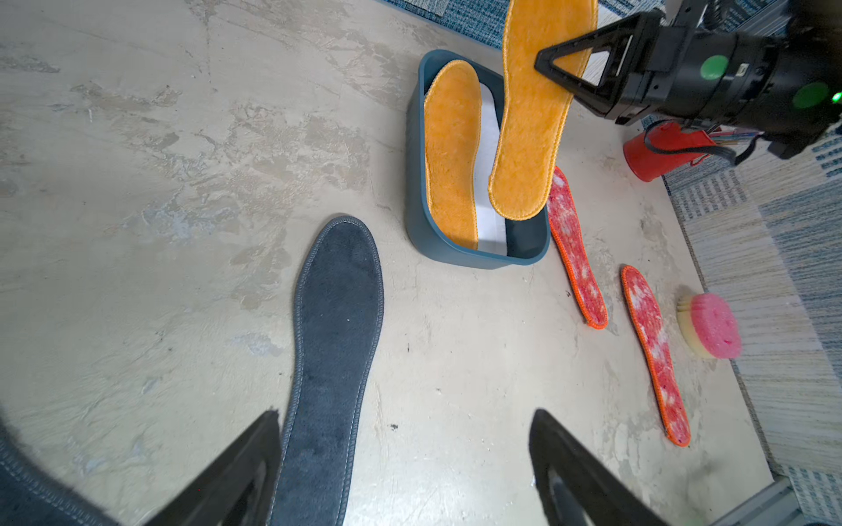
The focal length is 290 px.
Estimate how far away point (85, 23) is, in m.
0.258
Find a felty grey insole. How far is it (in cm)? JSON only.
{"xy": [340, 280], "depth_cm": 28.0}
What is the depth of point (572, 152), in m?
0.519
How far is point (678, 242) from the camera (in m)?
0.581
